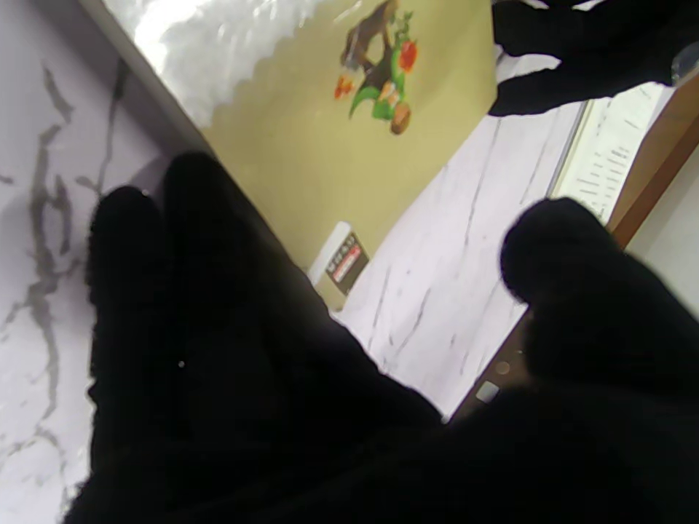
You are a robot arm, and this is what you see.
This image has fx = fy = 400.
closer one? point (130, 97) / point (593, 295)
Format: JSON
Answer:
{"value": "point (593, 295)"}
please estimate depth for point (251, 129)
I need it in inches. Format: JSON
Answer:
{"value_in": 4.8}
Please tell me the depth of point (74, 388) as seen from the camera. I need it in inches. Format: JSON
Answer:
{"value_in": 4.4}
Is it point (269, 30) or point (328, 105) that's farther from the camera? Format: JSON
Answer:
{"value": "point (328, 105)"}
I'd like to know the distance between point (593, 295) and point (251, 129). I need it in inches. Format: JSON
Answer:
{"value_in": 3.9}
